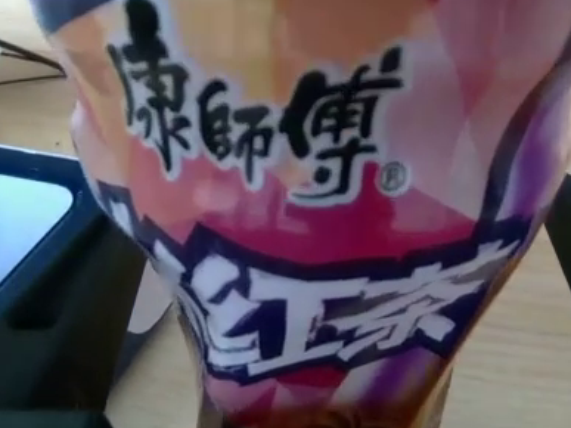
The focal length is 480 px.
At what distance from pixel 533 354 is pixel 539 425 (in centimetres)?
3.1

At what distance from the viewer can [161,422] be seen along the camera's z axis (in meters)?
0.169

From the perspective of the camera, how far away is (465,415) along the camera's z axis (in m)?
0.168

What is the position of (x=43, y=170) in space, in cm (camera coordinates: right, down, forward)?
(-8.1, -1.5, 16.9)

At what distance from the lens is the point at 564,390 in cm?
17.5

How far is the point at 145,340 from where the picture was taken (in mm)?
192

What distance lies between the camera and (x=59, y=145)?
334 mm

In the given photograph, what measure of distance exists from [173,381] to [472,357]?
11.5 cm

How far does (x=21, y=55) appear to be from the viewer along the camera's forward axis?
465 mm

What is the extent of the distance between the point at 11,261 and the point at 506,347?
0.580ft

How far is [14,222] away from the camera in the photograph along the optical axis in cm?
14.9

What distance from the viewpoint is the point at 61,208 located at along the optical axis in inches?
6.01

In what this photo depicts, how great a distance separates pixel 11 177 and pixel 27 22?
40.1 cm

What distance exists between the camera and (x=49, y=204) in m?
0.155

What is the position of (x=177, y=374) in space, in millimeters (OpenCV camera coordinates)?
(-39, 59, 183)

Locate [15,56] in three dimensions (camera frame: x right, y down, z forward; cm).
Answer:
(-25.1, -14.7, 46.7)
